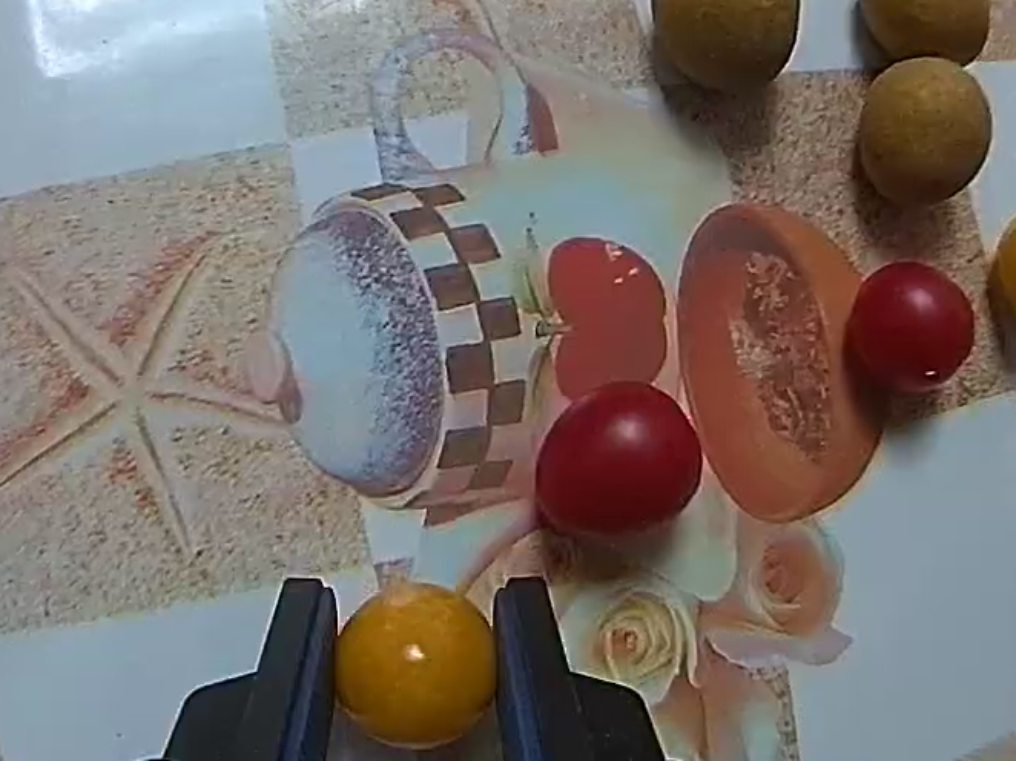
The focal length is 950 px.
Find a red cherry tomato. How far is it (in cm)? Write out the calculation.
Position in the image: (623, 462)
Edges: (537, 458), (700, 458)
Apparent size = 700 - 537 = 163 px
Actual size ~ 2.3 cm
Depth = focal length * actual size / apparent size = 950 * 2.3 / 163 = 13.4 cm
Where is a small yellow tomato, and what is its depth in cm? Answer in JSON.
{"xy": [419, 669], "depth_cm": 11.2}
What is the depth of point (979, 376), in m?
0.157
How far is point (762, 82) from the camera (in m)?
0.144
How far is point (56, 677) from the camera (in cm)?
13.1
